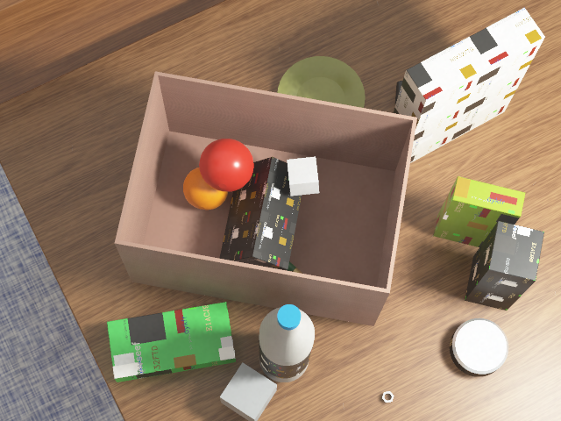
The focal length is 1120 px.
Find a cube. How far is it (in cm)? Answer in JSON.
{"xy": [248, 393], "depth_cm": 163.4}
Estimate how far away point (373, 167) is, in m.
1.802
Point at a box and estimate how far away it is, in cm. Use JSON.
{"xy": [504, 266], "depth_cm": 156.2}
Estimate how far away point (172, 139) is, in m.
1.811
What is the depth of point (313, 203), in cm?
178.3
